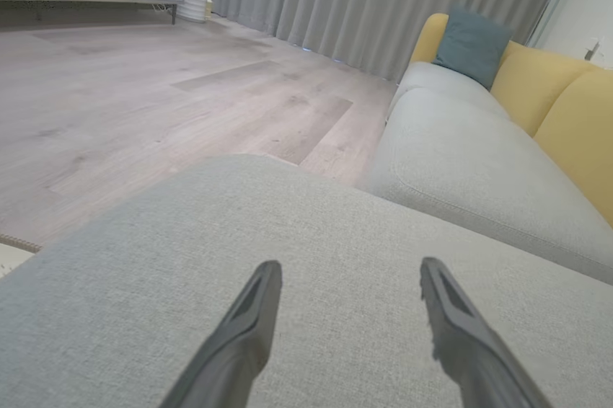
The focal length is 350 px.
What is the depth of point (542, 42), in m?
2.796
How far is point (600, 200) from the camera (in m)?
0.942
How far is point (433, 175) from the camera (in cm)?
67.7
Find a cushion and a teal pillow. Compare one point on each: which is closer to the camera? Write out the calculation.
Cushion: pixel (462, 167), depth ≈ 72.6 cm
Teal pillow: pixel (475, 39), depth ≈ 242.2 cm
Depths: 72.6 < 242.2
Answer: cushion
